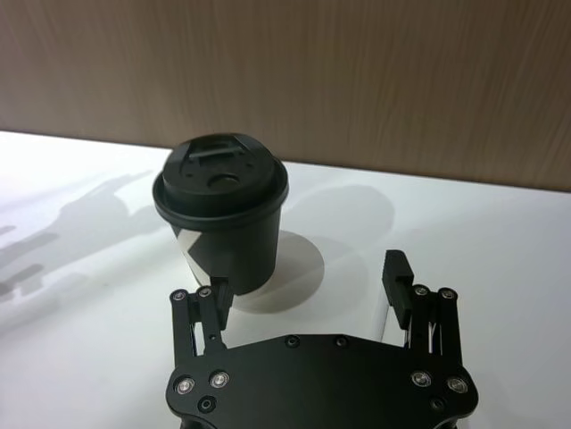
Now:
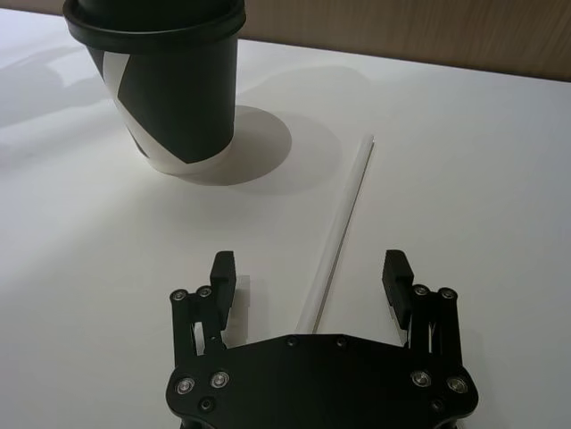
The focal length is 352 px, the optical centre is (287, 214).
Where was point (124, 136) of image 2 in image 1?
[181, 264]
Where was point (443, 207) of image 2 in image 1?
[463, 330]
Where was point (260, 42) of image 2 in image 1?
[289, 163]
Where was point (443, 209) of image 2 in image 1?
[463, 332]
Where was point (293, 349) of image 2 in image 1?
on the gripper
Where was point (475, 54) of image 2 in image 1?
[481, 170]
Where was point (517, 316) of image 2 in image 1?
out of view
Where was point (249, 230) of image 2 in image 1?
hidden
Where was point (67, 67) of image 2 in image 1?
[130, 196]
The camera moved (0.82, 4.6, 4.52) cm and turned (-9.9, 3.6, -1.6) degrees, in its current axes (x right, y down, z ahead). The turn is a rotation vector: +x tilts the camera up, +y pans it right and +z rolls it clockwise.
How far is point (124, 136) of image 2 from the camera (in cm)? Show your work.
In image 1: (181, 264)
Lens distortion: small
Corrected for the turn = (181, 264) rotated by (9.9, -3.6, 1.6) degrees = (157, 200)
Disparity in y = 200 − 136 = 64 px
Pixels from centre = 200 − 214 = -14 px
Depth = (focal length × move down − pixels from centre × move ahead) / disparity = (352 × 4.6 − (-14) × 4.52) / 64 = (1619.2 − (-63.28)) / 64 = 1682.48 / 64 = 26.3 cm
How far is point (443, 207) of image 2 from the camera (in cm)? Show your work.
In image 1: (463, 330)
Lens distortion: small
Corrected for the turn = (463, 330) rotated by (9.9, -3.6, 1.6) degrees = (427, 268)
Disparity in y = 268 − 207 = 61 px
Pixels from centre = 268 − 214 = 54 px
Depth = (focal length × move down − pixels from centre × move ahead) / disparity = (352 × 4.6 − 54 × 4.52) / 61 = (1619.2 − 244.08) / 61 = 1375.12 / 61 = 22.5 cm
